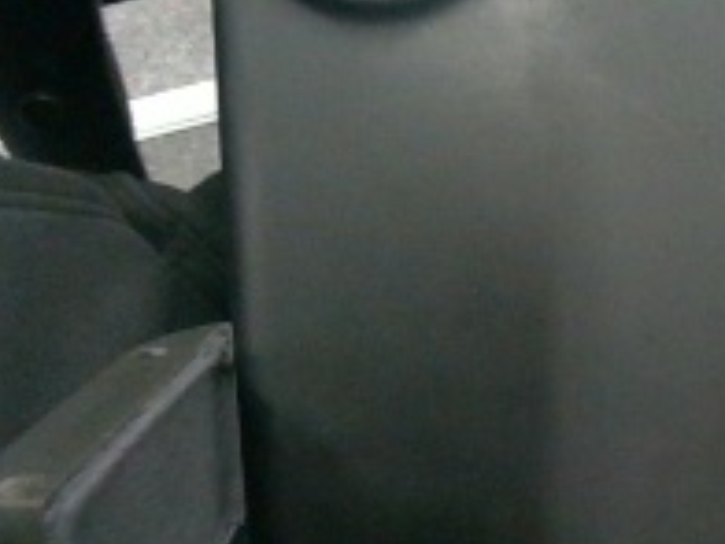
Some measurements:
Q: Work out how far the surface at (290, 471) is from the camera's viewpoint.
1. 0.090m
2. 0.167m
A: 1
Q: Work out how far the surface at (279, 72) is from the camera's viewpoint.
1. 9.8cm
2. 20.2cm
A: 1
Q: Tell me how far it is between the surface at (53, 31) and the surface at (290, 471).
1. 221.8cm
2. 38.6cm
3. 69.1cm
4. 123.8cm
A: 2
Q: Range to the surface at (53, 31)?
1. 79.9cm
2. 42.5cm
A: 2
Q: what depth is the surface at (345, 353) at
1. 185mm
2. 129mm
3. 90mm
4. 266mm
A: 3
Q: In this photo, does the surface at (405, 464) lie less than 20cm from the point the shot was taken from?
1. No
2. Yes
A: 2
